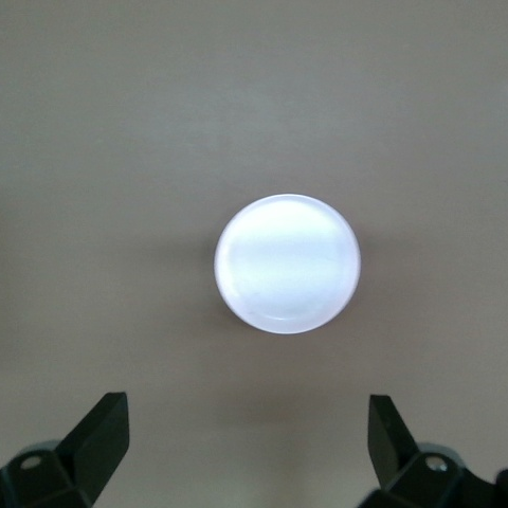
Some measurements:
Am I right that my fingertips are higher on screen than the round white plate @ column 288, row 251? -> no
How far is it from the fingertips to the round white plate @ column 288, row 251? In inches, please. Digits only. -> 14.8
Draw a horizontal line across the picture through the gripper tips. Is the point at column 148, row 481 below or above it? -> below
